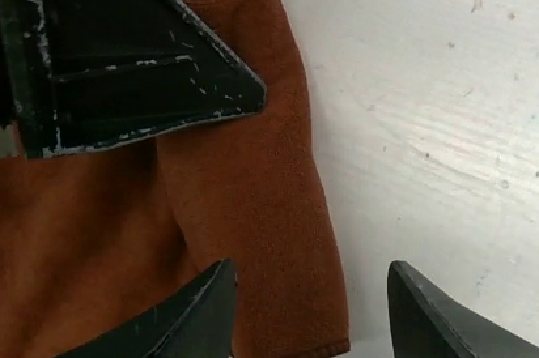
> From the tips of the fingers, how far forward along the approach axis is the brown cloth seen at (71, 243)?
Roughly 5.4 cm.
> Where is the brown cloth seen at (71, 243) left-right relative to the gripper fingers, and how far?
Approximately 10.8 cm left.
